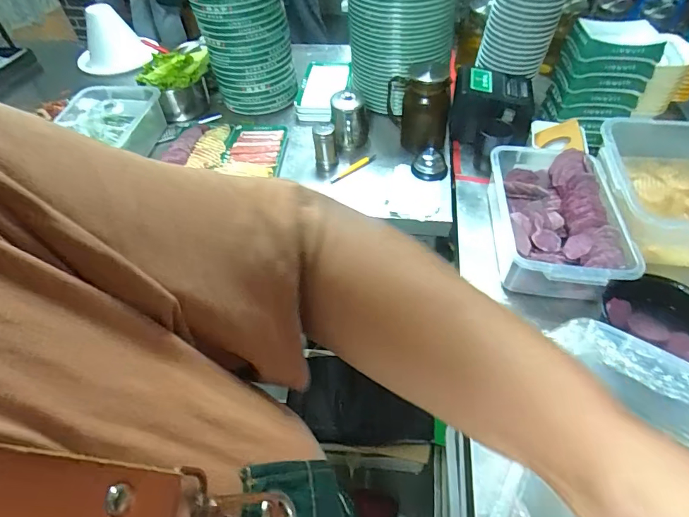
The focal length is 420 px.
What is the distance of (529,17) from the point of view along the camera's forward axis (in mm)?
1103

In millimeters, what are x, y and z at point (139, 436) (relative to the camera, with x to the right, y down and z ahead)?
(-76, 65, 161)

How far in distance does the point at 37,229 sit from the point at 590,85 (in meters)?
1.12

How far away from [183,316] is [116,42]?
137.0 cm

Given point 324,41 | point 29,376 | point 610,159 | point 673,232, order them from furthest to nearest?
point 324,41
point 610,159
point 673,232
point 29,376

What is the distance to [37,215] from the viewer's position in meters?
0.15

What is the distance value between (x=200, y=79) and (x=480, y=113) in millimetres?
743

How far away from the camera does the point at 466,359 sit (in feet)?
0.69

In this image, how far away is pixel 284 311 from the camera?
0.808ft

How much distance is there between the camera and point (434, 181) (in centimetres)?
94.0

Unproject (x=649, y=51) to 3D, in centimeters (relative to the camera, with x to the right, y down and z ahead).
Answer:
(66.1, -45.1, 87.5)

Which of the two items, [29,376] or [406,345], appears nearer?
[29,376]

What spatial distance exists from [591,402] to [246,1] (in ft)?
3.87

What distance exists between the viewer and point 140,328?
0.582 feet

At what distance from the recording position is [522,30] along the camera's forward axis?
111.8 cm

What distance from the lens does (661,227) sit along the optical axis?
2.283 ft

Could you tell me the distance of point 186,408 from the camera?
0.18 m

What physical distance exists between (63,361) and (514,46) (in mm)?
1303

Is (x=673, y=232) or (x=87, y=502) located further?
(x=673, y=232)

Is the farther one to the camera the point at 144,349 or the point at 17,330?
the point at 144,349

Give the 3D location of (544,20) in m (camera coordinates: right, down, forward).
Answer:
(0.532, -0.632, 1.070)

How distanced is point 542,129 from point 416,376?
94.8 cm

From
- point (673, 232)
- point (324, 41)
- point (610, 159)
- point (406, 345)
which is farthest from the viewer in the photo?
point (324, 41)
